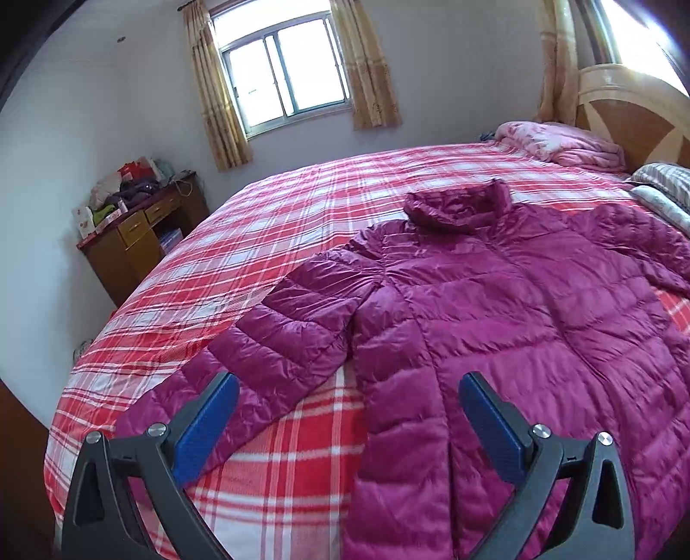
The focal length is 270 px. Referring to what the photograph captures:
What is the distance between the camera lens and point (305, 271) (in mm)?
351

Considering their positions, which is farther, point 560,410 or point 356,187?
point 356,187

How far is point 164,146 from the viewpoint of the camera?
1851mm

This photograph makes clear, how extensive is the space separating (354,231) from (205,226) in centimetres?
64.4

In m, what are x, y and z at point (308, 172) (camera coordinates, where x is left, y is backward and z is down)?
(0.182, -1.173, -0.600)

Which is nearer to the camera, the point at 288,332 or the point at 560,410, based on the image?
the point at 560,410

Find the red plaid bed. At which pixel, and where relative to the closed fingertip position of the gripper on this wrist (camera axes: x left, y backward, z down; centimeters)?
(268,241), offset (17.6, -43.9, -16.0)

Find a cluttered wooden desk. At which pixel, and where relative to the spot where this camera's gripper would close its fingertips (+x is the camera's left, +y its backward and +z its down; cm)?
(138,232), offset (144.1, -124.8, -47.9)

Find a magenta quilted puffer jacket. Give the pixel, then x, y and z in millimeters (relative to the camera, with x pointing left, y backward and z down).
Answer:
(495,310), at (-149, -237, 14)

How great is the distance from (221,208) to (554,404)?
1276mm

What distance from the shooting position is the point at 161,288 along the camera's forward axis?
518 millimetres

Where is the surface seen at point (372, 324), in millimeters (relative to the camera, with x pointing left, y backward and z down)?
(-25, -252, 26)

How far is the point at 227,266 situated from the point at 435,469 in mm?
516

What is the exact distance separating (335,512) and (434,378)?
128 millimetres

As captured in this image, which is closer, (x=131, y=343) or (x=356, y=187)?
(x=131, y=343)

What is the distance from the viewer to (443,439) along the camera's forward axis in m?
0.154

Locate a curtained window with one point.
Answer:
(284, 73)

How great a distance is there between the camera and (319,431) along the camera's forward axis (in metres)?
0.204

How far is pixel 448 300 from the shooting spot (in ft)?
0.861

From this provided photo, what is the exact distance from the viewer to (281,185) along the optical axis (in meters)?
1.056

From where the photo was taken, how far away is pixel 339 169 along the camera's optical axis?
1.052 m
